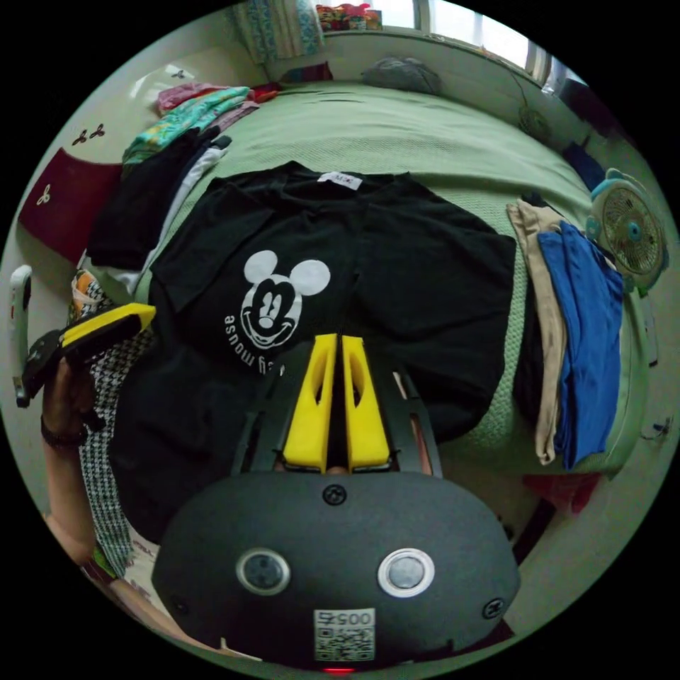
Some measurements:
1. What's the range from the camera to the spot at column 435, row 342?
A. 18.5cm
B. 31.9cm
A. 18.5cm
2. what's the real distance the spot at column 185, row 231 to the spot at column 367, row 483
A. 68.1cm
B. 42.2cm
B. 42.2cm
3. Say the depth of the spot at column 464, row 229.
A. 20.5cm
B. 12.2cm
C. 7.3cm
A. 20.5cm
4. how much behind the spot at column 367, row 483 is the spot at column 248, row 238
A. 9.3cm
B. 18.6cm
B. 18.6cm
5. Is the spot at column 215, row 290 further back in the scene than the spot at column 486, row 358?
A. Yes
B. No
A. Yes
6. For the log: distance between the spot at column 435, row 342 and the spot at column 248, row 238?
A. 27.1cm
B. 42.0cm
A. 27.1cm
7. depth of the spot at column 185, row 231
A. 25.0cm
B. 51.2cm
A. 25.0cm
